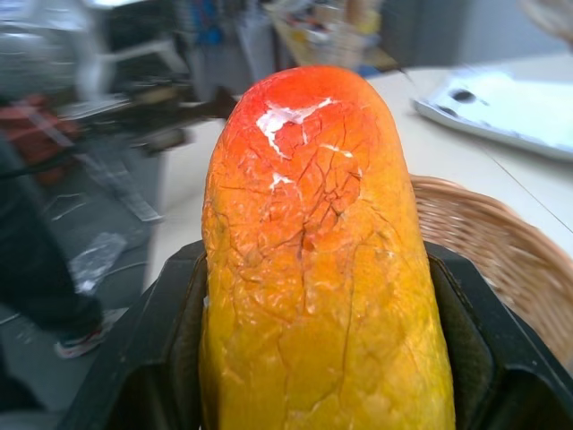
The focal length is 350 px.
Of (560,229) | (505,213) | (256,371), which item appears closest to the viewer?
(256,371)

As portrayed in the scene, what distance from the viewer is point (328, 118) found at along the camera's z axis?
7.3cm

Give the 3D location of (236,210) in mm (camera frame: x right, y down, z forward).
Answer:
(-8, -1, 66)

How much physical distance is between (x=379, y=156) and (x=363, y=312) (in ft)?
0.10

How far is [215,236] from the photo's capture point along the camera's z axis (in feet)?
0.22

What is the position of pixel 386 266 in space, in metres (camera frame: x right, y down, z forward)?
(0.018, 0.009, 0.061)

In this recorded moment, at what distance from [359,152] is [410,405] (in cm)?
4.4

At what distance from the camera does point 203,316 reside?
6.5 centimetres

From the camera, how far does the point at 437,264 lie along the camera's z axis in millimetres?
72

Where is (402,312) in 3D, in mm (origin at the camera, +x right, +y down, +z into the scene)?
(20, 16, 59)

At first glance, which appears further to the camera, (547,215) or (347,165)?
(547,215)

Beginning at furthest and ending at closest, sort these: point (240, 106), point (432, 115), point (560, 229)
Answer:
point (432, 115) → point (560, 229) → point (240, 106)

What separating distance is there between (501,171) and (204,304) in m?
0.40

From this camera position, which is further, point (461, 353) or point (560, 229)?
point (560, 229)

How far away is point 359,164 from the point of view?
0.07m

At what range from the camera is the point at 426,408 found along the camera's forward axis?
0.182ft

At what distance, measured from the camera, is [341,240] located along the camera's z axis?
0.06 meters

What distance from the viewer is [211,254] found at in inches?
2.63

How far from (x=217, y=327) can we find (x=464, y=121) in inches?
16.97

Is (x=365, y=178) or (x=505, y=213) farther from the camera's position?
(x=505, y=213)

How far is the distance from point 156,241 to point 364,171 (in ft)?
1.11

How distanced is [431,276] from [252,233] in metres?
0.04

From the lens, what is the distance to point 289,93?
0.256 ft
